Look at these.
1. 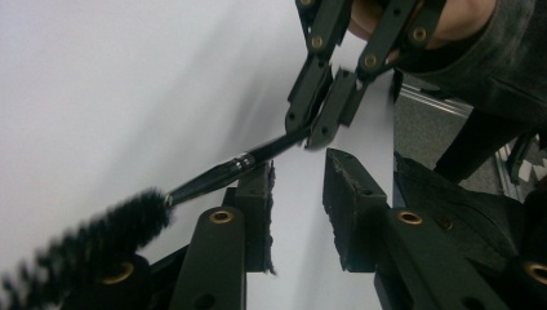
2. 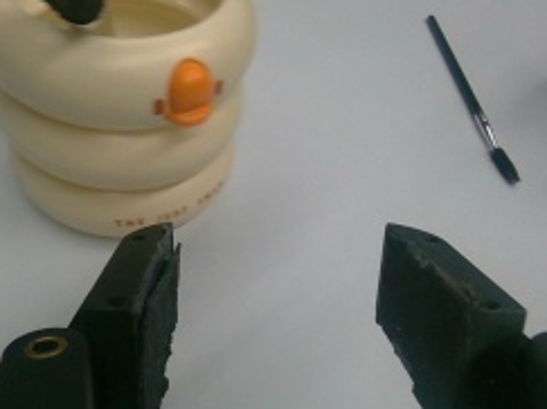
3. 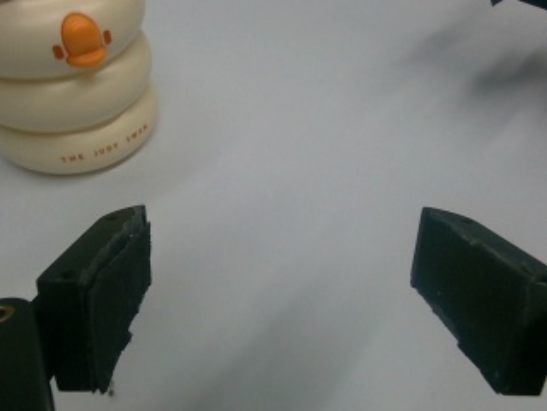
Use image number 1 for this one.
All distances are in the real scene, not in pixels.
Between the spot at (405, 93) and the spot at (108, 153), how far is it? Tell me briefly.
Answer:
Just about 1.23 m.
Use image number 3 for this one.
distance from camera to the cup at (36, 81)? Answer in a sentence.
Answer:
I'd say 0.16 m.
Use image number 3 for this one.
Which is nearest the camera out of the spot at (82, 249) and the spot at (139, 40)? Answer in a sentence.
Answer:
It looks like the spot at (82, 249) is nearer.
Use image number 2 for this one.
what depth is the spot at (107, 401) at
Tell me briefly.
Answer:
About 0.07 m.
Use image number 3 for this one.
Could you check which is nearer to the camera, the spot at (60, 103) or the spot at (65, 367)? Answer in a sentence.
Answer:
It looks like the spot at (65, 367) is nearer.
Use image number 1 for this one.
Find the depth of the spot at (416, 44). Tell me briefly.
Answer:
Close to 0.12 m.
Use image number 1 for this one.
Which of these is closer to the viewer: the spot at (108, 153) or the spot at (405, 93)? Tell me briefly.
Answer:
Should be the spot at (108, 153).
